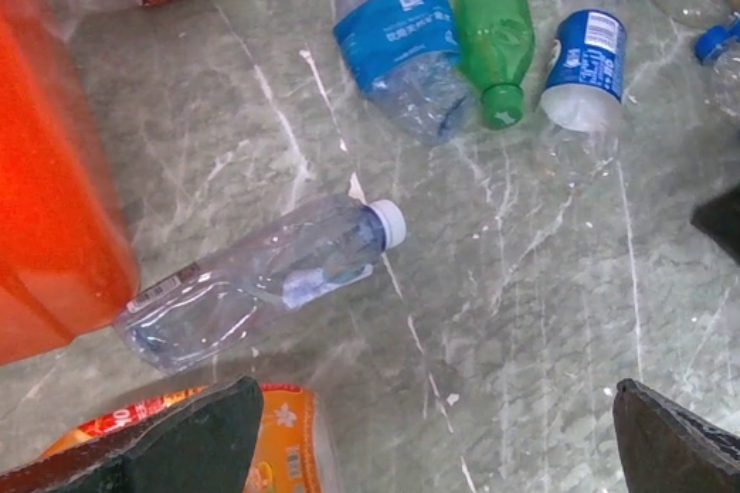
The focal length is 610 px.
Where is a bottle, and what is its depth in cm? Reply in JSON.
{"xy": [305, 255], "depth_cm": 36.3}
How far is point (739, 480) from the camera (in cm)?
8.4
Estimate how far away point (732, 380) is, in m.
0.46
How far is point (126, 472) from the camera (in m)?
0.09
